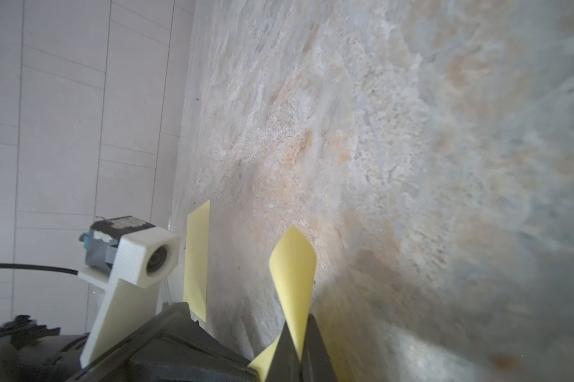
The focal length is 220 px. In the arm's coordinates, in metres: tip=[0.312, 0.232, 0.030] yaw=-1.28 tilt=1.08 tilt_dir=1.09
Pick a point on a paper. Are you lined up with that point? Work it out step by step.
Paper: pixel (198, 220)
Going straight down, the gripper lands at: (331, 316)
Gap right in the picture ≈ -0.284 m
Gap up in the picture ≈ 0.068 m
Picture right, in the arm's axes = (cos(yaw), sin(yaw)) = (cos(-1.28), sin(-1.28)) = (0.287, -0.958)
Picture up, in the arm's axes = (-sin(yaw), cos(yaw)) = (0.958, 0.287)
Move = gap right × picture right + gap up × picture up = -0.284 × (0.287, -0.958) + 0.068 × (0.958, 0.287) = (-0.016, 0.292) m
Goal = tip + move = (0.312, 0.232) + (-0.016, 0.292) = (0.296, 0.524) m
Distance to move = √((-0.016)² + 0.292²) = 0.292 m
Lined up (within 0.02 m)? 0.292 ≥ 0.02, so no
